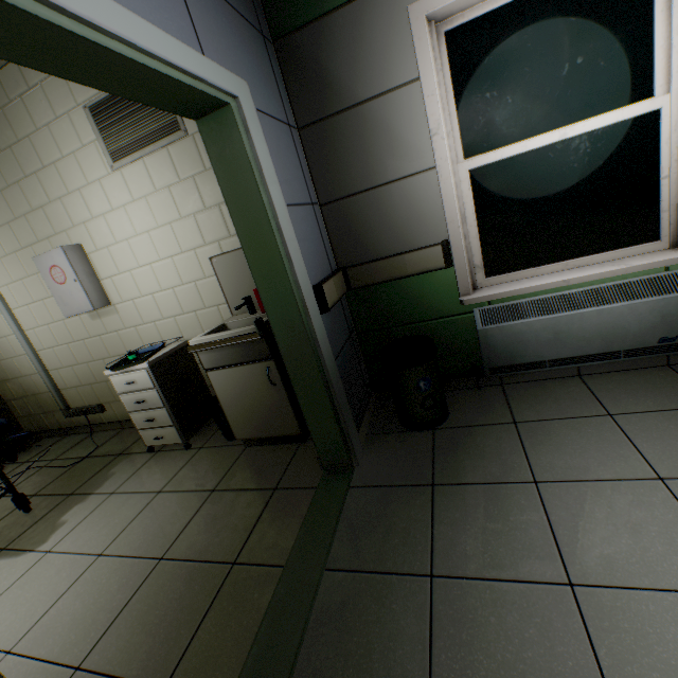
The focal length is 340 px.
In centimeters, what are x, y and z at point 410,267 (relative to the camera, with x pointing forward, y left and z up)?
(238, -50, 50)

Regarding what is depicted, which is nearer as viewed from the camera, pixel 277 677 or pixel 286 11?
pixel 277 677

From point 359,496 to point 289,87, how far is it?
258 centimetres

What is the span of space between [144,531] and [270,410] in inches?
42.3

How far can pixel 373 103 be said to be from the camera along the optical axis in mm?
2117

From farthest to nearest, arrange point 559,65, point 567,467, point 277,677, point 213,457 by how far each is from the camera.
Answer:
point 213,457
point 559,65
point 567,467
point 277,677

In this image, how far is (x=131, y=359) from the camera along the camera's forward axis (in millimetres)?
2914

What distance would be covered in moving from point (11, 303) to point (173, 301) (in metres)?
2.09

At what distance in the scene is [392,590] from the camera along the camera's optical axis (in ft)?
4.59

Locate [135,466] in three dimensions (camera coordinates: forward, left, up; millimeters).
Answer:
(3000, 1805, -1130)

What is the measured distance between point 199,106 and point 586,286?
2.41 meters

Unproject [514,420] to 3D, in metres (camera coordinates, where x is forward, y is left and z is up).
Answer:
(2.16, -1.12, -0.52)

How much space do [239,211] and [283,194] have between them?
34cm

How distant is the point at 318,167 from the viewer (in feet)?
7.68

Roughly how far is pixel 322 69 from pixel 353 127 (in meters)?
0.38

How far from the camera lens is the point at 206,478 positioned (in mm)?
2523

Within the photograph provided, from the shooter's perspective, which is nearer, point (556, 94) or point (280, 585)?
point (280, 585)

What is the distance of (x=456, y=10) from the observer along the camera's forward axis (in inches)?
75.9

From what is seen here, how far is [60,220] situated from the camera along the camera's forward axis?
3068mm

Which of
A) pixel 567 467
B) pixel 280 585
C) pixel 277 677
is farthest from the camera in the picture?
pixel 567 467

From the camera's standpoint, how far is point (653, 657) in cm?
101

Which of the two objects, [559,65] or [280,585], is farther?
[559,65]

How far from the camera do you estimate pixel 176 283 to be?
9.84 feet
